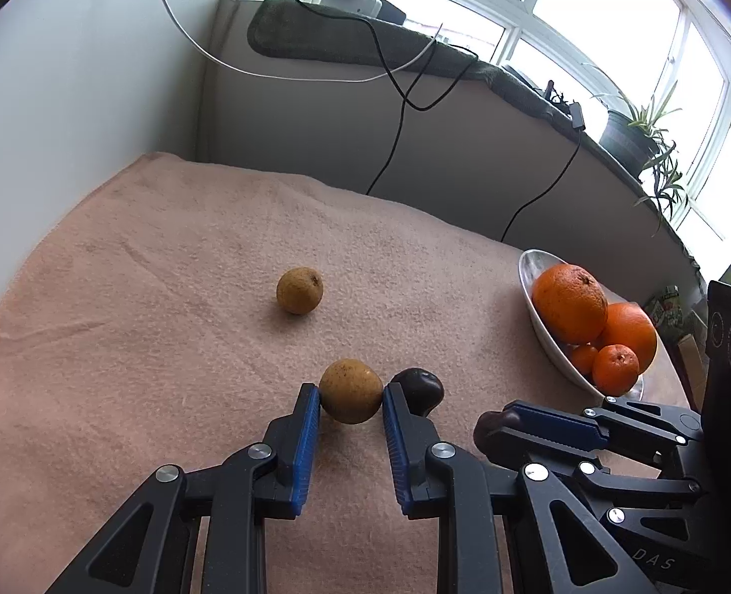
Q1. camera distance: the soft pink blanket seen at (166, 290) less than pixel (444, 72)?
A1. yes

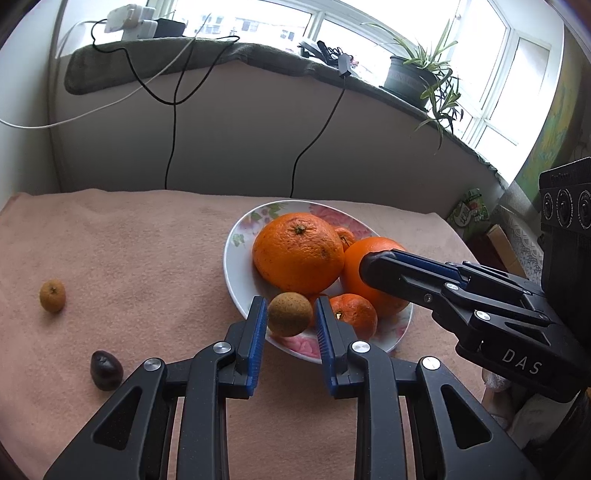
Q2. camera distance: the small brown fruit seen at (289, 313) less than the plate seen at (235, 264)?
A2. yes

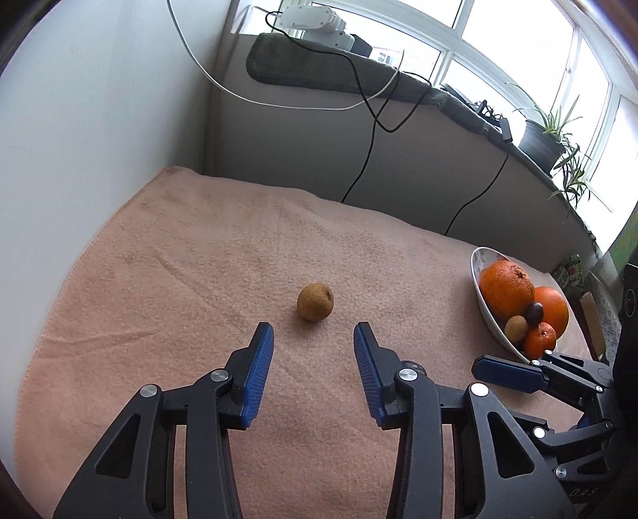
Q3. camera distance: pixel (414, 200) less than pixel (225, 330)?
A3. no

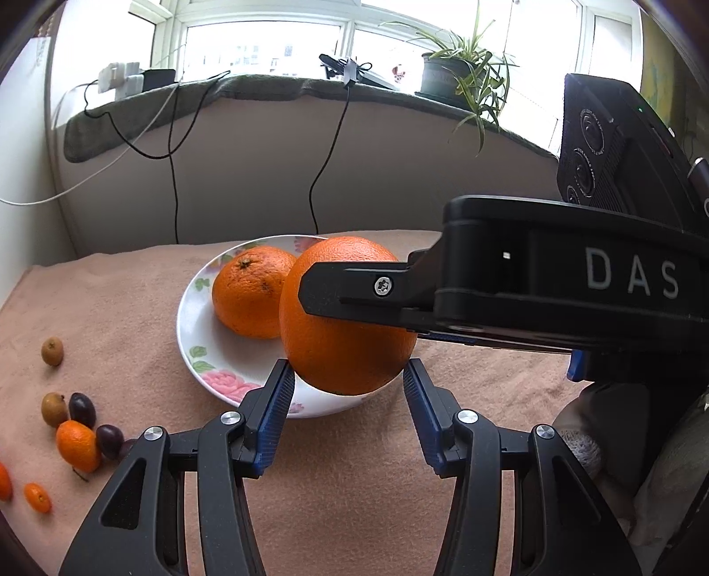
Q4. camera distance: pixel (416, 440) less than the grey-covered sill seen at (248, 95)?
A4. yes

